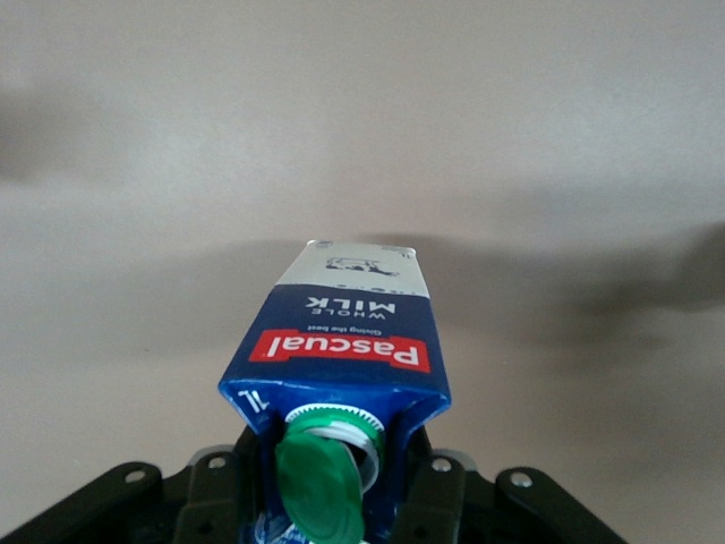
> Distance from camera to the green cap at pixel (323, 476): does it exceed 5 cm? (Y/N)
Y
> which one is more distant pixel (316, 270) or pixel (540, 195)
Of pixel (316, 270) and pixel (540, 195), the more distant from the viewpoint is pixel (540, 195).
> If I'm looking through this camera, how far away is pixel (542, 81)? Measure in cm.
The range from the camera to pixel (542, 81) is 37.3 cm.
> How far do you reckon pixel (542, 81) is from the green cap at pixel (323, 476)? Measure in cm.
The vector from pixel (542, 81) to the green cap at pixel (323, 476) has a length of 37.6 cm.
> between pixel (699, 70) and pixel (340, 516) which is further from camera
Of pixel (699, 70) and pixel (340, 516), the more remote from the camera is pixel (699, 70).
> Need depth of pixel (282, 160) from the camera. Measure in cm.
The depth of pixel (282, 160) is 39.0 cm.
> distance from camera to pixel (491, 312)? Measure in cm.
Along the camera's viewing axis, pixel (491, 312) is 41.7 cm out.
